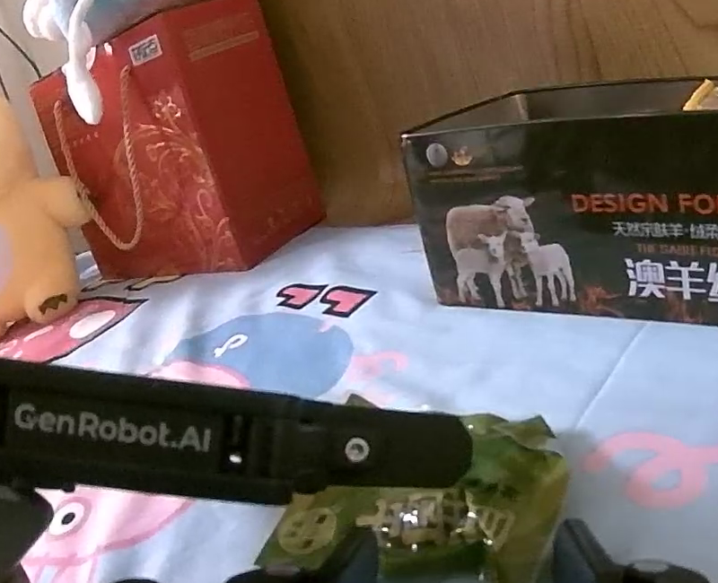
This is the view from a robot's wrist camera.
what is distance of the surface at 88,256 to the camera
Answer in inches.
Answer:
23.2 in
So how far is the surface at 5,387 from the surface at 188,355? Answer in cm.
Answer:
25.9 cm
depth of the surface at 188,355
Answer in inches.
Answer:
13.7 in
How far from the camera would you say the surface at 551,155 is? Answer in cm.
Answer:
24.6 cm
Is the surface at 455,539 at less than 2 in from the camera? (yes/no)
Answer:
no
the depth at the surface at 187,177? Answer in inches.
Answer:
18.2 in
